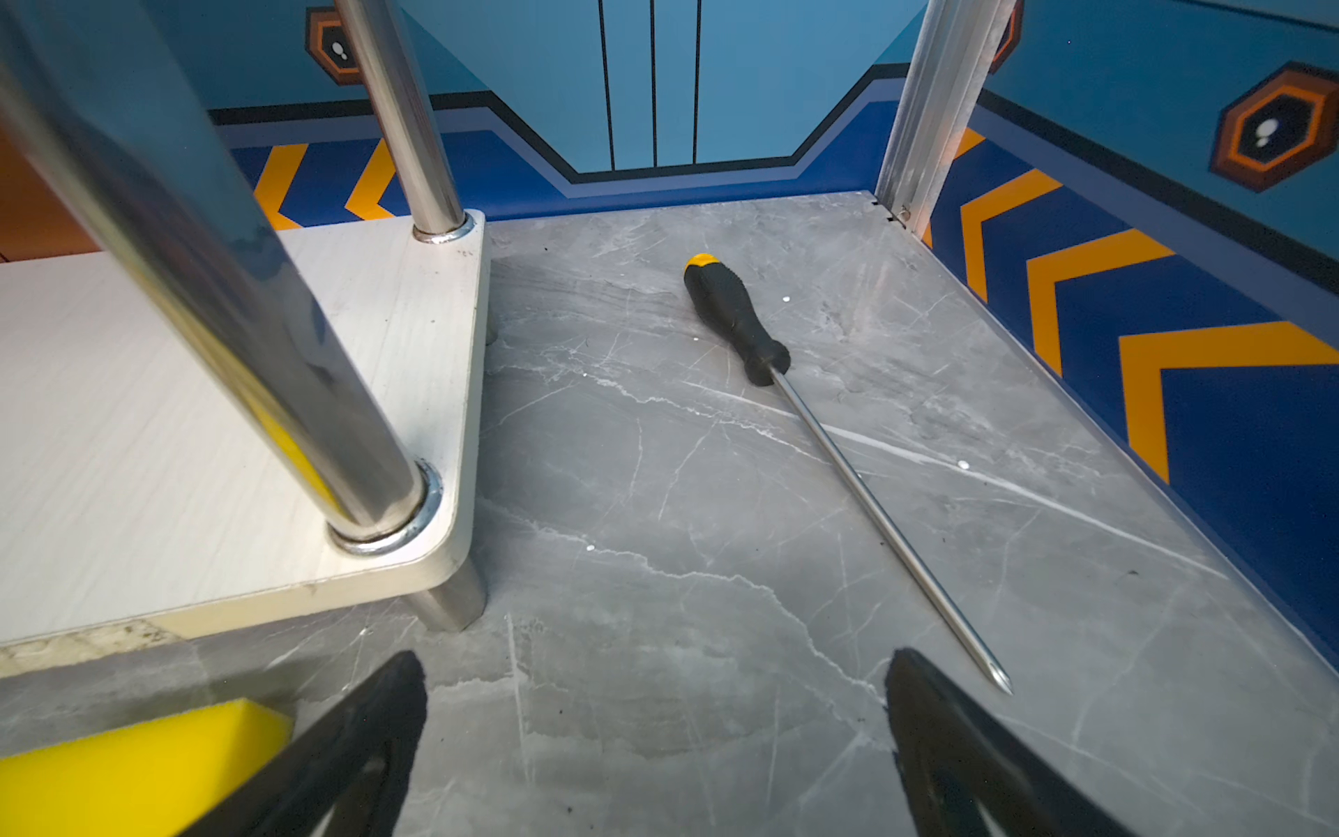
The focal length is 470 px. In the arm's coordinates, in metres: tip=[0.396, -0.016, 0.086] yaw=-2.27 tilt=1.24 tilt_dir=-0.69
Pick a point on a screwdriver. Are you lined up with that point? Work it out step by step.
Screwdriver: at (734, 317)
Going straight down, the gripper lands at: (656, 755)
Gap right in the picture: about 0.046 m
Gap up in the picture: about 0.186 m
Picture right, in the arm's axes = (cos(yaw), sin(yaw)) = (cos(-2.27), sin(-2.27)) = (-0.644, -0.765)
Picture up, in the arm's axes = (-sin(yaw), cos(yaw)) = (0.765, -0.644)
Move = gap right * picture right + gap up * picture up = 0.046 * (-0.644, -0.765) + 0.186 * (0.765, -0.644) = (0.113, -0.155) m
New position = tip + move = (0.396, -0.016) + (0.113, -0.155) = (0.509, -0.171) m
Length of the move = sqrt(0.113^2 + (-0.155)^2) = 0.192 m
Lined up (within 0.02 m)? 0.192 >= 0.02, so no
